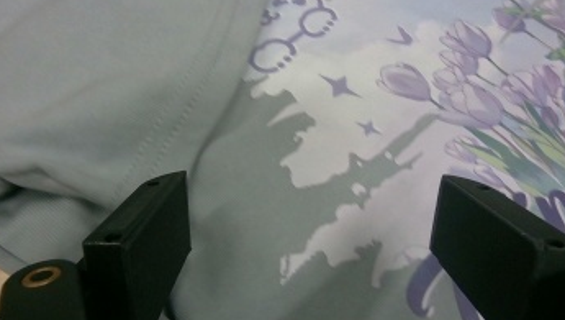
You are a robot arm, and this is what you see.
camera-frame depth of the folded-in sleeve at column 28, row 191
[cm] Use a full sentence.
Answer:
The estimated depth of the folded-in sleeve at column 28, row 191 from the camera is 9 centimeters.
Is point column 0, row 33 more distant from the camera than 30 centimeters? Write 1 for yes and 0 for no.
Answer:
0
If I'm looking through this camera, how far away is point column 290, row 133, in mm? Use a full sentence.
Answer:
Measured from the camera, point column 290, row 133 is 133 millimeters away.
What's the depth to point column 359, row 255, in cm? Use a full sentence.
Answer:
Point column 359, row 255 sits 12 centimeters from the camera.
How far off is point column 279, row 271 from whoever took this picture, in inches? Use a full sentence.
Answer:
The camera sees point column 279, row 271 at a depth of 4 inches.
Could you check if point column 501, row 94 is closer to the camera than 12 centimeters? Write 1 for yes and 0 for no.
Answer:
0
